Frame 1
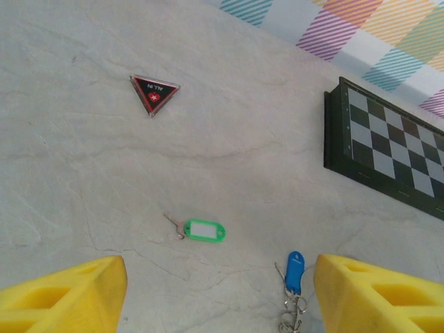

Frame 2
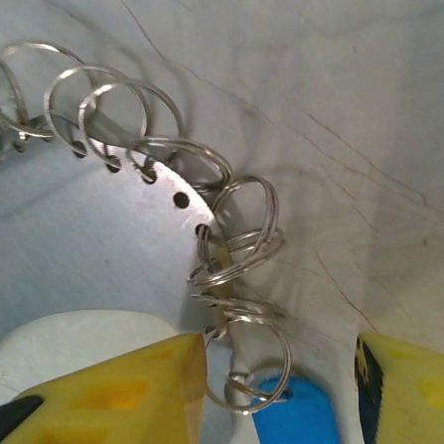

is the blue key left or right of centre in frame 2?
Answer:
Right.
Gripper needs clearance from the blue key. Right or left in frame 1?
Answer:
Left.
